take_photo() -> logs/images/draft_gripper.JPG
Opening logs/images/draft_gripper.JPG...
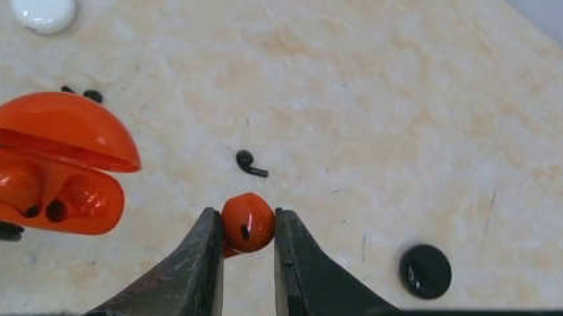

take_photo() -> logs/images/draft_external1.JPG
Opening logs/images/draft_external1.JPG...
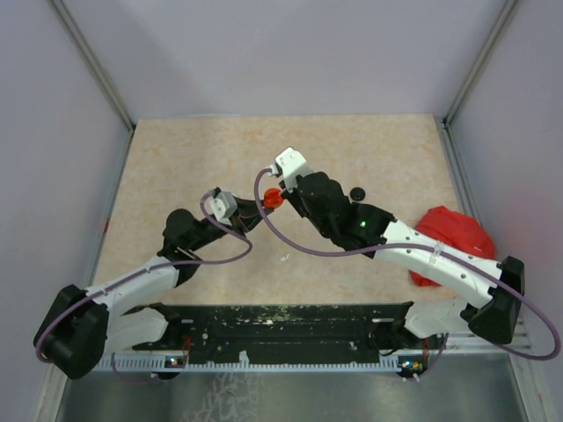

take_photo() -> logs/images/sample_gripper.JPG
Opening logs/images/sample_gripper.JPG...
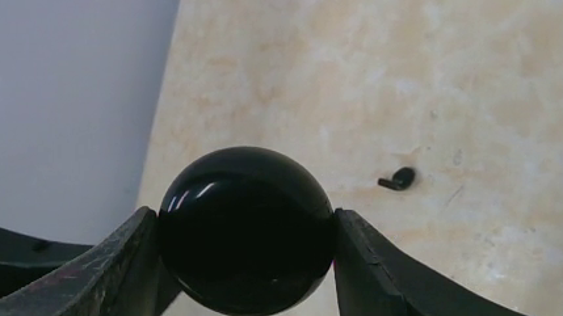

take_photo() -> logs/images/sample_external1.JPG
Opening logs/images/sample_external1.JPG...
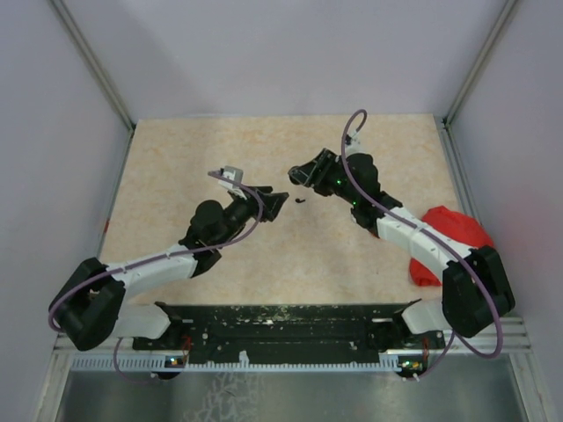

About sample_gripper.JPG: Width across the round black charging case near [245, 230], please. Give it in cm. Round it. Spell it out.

five centimetres

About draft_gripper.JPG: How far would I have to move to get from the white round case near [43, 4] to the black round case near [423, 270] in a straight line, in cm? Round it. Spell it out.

thirty-nine centimetres

